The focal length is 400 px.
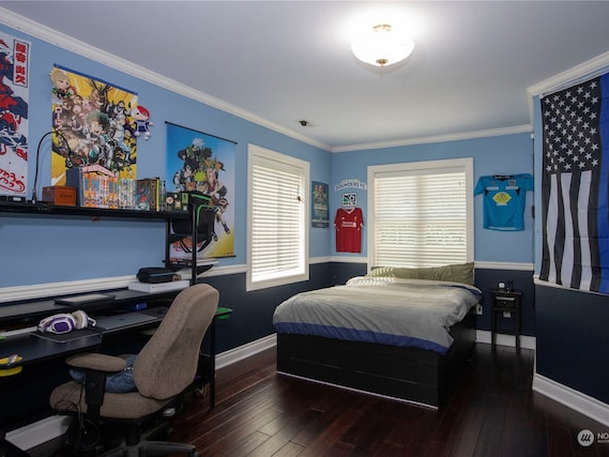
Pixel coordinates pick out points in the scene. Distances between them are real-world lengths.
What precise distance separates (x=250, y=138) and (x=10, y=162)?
7.58 feet

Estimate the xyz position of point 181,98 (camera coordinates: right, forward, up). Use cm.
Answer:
(-108, 353, 114)

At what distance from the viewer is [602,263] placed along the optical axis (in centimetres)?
277

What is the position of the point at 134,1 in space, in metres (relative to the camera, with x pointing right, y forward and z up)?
(-0.96, 2.27, 1.28)

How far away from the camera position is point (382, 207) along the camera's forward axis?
5563mm

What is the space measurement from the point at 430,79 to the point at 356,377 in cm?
255

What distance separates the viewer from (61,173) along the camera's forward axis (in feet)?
8.73

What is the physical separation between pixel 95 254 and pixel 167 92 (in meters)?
1.49

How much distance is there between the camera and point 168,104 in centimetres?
342

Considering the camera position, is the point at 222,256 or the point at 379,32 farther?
the point at 222,256

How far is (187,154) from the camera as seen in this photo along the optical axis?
3.56 metres

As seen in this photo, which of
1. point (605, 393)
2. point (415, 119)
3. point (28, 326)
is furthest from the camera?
point (415, 119)

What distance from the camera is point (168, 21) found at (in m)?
2.47

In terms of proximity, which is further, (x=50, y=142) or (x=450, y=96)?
(x=450, y=96)

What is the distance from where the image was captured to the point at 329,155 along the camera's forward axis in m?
5.89

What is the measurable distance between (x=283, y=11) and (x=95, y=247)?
2017 mm

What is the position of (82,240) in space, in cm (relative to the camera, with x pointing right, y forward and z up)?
(-152, 278, -8)

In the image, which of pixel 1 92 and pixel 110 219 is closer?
pixel 1 92

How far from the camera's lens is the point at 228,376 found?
3.66m

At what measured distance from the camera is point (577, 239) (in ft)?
9.79

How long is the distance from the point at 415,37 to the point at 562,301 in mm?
2331

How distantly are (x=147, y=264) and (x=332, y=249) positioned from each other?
3.18 meters

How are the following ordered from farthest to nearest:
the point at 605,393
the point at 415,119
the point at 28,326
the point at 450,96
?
1. the point at 415,119
2. the point at 450,96
3. the point at 605,393
4. the point at 28,326
